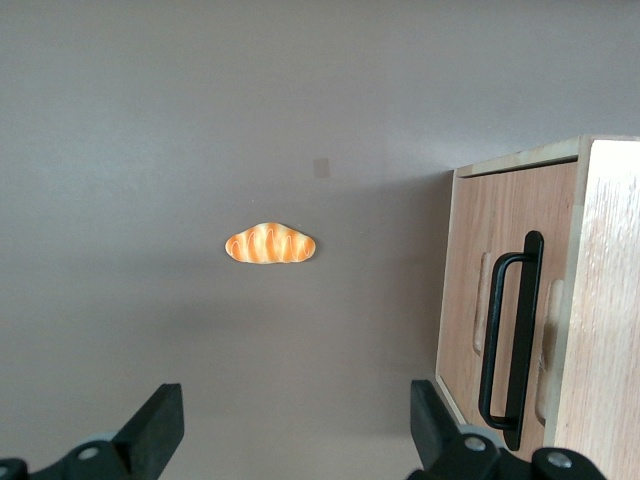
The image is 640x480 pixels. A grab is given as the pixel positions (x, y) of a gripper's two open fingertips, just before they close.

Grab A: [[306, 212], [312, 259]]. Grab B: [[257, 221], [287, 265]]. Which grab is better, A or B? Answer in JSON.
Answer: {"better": "B", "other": "slips"}

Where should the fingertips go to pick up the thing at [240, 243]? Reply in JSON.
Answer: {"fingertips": [[271, 216], [272, 266]]}

